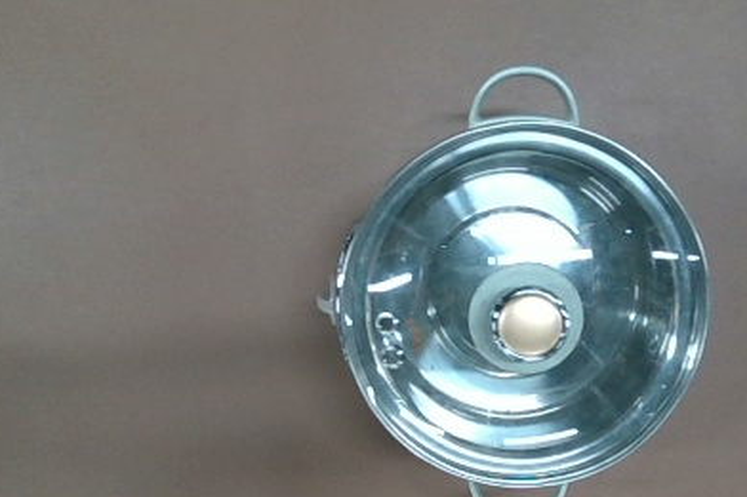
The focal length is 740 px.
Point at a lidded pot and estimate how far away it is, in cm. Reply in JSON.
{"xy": [523, 324], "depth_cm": 43.4}
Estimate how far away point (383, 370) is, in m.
0.52
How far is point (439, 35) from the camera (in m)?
0.57
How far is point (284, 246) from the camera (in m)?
0.60
